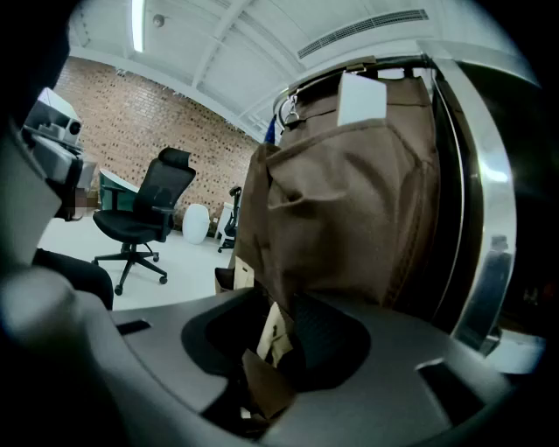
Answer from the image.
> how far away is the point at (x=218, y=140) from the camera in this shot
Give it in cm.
roughly 224.9 centimetres
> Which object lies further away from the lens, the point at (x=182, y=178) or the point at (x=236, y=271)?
the point at (x=182, y=178)
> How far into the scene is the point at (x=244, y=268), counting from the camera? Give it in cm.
roughly 19.4 centimetres
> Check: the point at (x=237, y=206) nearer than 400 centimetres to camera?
yes
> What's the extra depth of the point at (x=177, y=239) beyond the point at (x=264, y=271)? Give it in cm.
roughly 174.0 centimetres
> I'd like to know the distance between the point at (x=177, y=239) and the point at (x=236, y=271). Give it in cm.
roughly 236.9 centimetres
